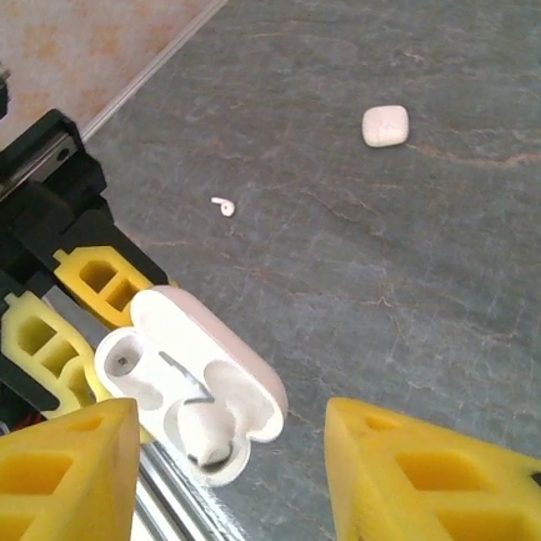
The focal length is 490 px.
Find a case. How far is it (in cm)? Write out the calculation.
Position in the image: (201, 366)
Edges: (131, 326), (254, 442)
Apparent span = √((254 − 131)² + (442 − 326)²) = 169 px
Physical span ≈ 5.4 cm
Depth = focal length × physical span / apparent span = 490 × 5.4 / 169 = 15.7 cm
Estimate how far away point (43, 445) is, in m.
0.072
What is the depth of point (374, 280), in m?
0.449
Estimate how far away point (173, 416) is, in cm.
15.5
